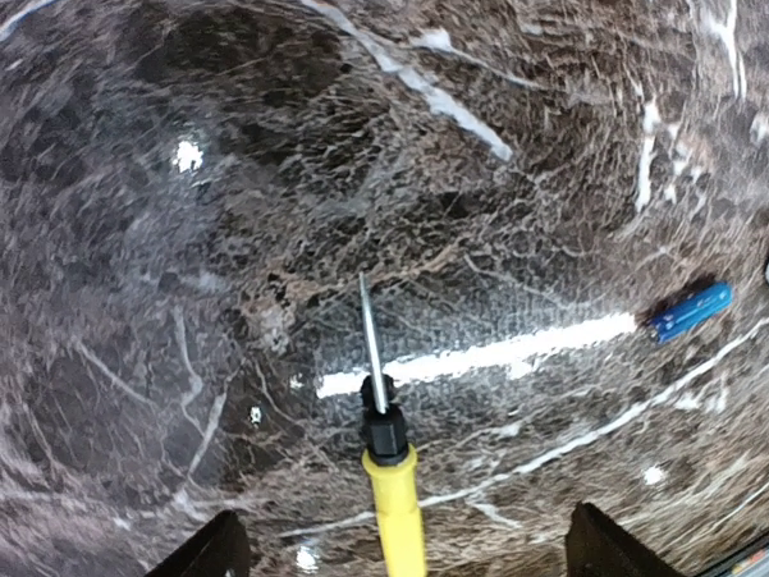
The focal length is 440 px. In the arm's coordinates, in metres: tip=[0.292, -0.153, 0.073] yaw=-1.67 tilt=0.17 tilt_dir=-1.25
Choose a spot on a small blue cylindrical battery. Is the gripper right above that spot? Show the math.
Small blue cylindrical battery: pixel (691, 311)
Going straight down, the gripper lands at: (384, 424)
Error right in the picture ~ 0.122 m
Error up in the picture ~ 0.027 m
Picture right, in the arm's axes = (cos(yaw), sin(yaw)) = (cos(-1.67), sin(-1.67)) = (-0.099, -0.995)
Picture up, in the arm's axes = (-sin(yaw), cos(yaw)) = (0.995, -0.099)
Move = error right * picture right + error up * picture up = 0.122 * (-0.099, -0.995) + 0.027 * (0.995, -0.099) = (0.015, -0.124) m
Goal = tip + move = (0.292, -0.153) + (0.015, -0.124) = (0.307, -0.277) m
Distance to move = sqrt(0.015**2 + (-0.124)**2) = 0.125 m
Lined up (within 0.02 m)? 0.125 >= 0.02, so no
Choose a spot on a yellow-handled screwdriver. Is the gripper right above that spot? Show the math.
Yellow-handled screwdriver: pixel (387, 480)
Going straight down, the gripper lands at: (384, 424)
Error right in the picture ~ 0.000 m
Error up in the picture ~ -0.022 m
Picture right, in the arm's axes = (cos(yaw), sin(yaw)) = (cos(-1.67), sin(-1.67)) = (-0.099, -0.995)
Picture up, in the arm's axes = (-sin(yaw), cos(yaw)) = (0.995, -0.099)
Move = error right * picture right + error up * picture up = 0.000 * (-0.099, -0.995) + (-0.022) * (0.995, -0.099) = (-0.022, 0.002) m
Goal = tip + move = (0.292, -0.153) + (-0.022, 0.002) = (0.270, -0.151) m
Distance to move = sqrt((-0.022)**2 + 0.002**2) = 0.022 m
Lined up (within 0.02 m)? 0.022 >= 0.02, so no
